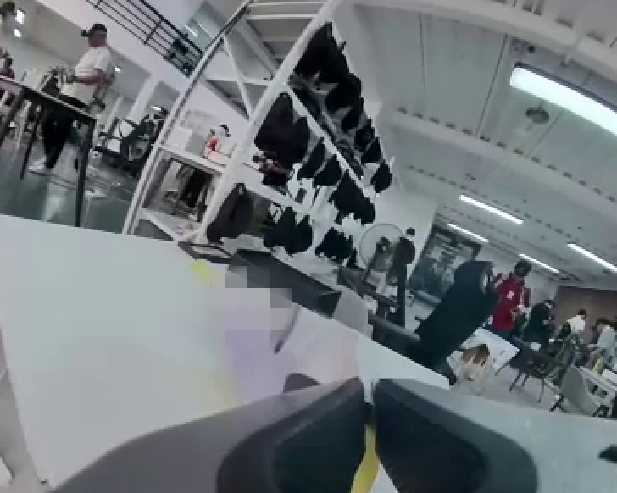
[request] Give the depth of the spot at pixel 399,82 relative to the camera.
[reply] Measured from the camera, the spot at pixel 399,82 is 2.56m away.
[request] Could you estimate how far the spot at pixel 475,43 is from the camera?
[reply] From the viewpoint of this photo, the spot at pixel 475,43 is 1.48m away.
[request] What's the range from the camera to the spot at pixel 514,105?
[reply] From the viewpoint of this photo, the spot at pixel 514,105 is 1.82m away.
[request] I'd like the distance from the camera to the spot at pixel 283,224.
[reply] The depth at the spot at pixel 283,224 is 1.33m.
[request] So is the spot at pixel 366,61 further from the camera than 0.9m, would you say?
[reply] Yes
[request] Estimate depth: the spot at pixel 505,388.
[reply] The distance between the lens and the spot at pixel 505,388 is 2.33m.
[request] Work out how far the spot at pixel 160,356 is from the camera's viewpoint.
[reply] The camera's distance to the spot at pixel 160,356 comes out to 0.27m.
